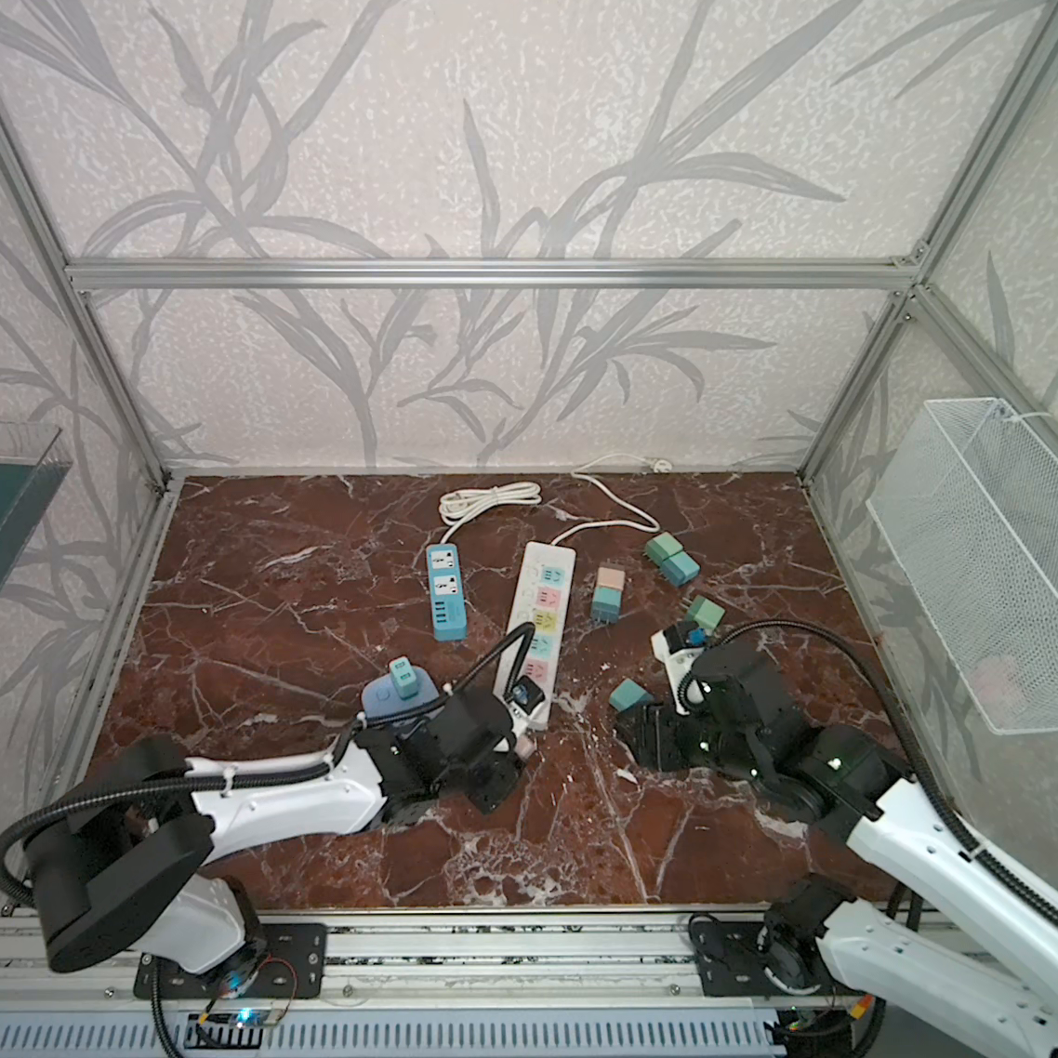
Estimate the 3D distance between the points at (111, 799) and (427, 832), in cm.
50.6
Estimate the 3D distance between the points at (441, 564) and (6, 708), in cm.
61.8
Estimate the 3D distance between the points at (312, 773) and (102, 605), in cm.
74.0
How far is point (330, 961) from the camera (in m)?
0.766
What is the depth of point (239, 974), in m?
0.665
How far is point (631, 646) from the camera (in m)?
1.018
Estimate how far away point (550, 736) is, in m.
0.931
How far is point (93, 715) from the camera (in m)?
0.975
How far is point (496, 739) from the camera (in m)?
0.660
